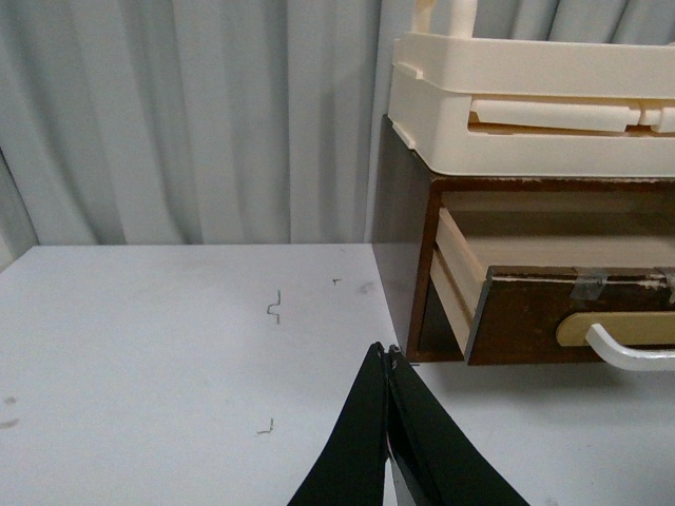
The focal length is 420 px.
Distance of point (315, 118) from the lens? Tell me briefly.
Approximately 59.7 cm.
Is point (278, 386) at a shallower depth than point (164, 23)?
yes
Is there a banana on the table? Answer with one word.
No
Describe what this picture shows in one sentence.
A dark gripper reaches over a white tabletop toward a brown wooden box with a pulled-out drawer and a cream plastic rack on top, in front of a pale curtain.
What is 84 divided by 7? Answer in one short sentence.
84 divided by 7 is 12.
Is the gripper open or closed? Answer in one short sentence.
The gripper is closed.
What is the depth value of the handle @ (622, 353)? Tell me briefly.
About 25.5 cm.
